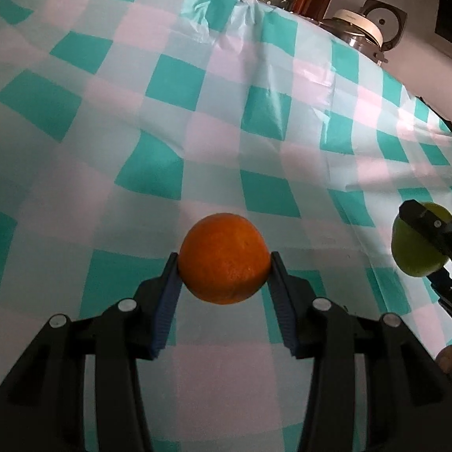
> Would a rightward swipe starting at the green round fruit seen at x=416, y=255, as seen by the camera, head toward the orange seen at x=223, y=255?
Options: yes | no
no
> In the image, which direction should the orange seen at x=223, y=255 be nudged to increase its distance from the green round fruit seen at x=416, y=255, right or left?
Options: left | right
left
